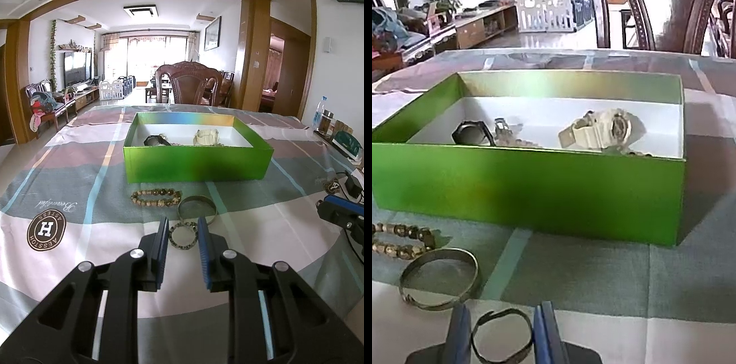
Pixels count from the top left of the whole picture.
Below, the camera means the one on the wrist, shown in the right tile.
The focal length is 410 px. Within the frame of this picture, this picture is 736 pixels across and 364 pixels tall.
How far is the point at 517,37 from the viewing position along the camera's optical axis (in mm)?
4688

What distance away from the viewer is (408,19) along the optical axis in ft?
10.735

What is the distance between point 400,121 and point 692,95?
0.388 m

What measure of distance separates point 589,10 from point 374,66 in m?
3.130

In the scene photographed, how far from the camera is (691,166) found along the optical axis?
406mm

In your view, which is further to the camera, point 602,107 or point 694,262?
point 602,107

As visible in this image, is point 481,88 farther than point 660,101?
Yes

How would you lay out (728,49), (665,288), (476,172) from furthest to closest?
(728,49) > (476,172) > (665,288)

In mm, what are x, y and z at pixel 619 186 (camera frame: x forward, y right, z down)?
(286, 46, 3)

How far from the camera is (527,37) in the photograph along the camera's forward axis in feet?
15.302

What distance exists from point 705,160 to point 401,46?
3012mm

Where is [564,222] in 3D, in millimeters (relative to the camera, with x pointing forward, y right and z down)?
(317, 8, 31)

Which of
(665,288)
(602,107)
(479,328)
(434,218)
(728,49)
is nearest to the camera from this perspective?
(479,328)

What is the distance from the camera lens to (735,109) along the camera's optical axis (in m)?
0.505

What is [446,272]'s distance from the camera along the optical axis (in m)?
0.293

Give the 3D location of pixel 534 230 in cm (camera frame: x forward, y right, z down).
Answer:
(33.1, -1.5, 3.9)

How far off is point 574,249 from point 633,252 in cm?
4.4

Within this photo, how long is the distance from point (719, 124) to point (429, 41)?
3.285 m

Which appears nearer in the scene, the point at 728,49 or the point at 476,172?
the point at 476,172

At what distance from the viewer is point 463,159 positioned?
0.310m

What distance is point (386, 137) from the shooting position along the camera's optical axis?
1.227 ft

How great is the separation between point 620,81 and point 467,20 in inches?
160.10

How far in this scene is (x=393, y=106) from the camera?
0.631 metres
